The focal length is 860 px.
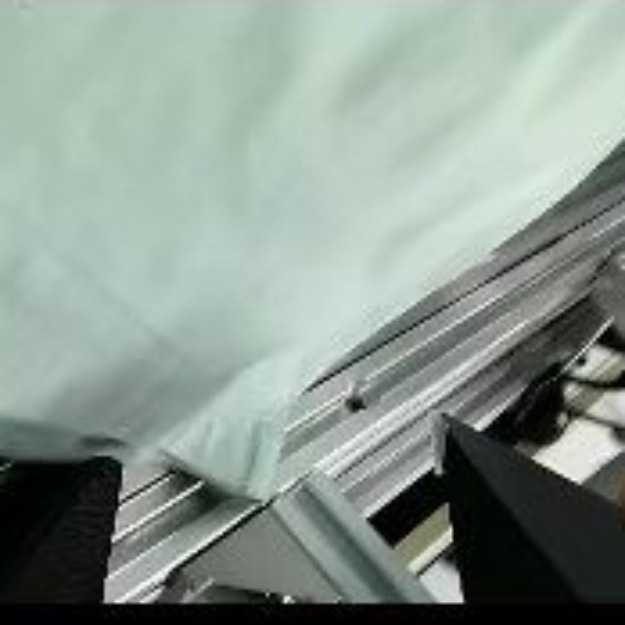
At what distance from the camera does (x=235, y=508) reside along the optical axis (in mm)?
241

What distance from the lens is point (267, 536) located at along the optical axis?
240 mm

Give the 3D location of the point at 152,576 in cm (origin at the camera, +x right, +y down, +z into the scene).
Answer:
(-4.2, 7.0, 22.7)

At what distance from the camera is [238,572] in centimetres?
23.5

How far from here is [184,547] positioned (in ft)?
0.76

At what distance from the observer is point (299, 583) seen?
232 mm

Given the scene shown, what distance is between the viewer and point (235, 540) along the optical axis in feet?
0.79

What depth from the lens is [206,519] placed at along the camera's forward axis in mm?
237

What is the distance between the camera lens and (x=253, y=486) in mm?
234

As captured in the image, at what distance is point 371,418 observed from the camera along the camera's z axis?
10.74 inches

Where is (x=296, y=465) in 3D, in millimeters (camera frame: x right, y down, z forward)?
(-5, 45, 256)

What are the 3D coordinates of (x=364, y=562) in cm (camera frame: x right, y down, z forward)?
(1.4, 6.8, 23.5)
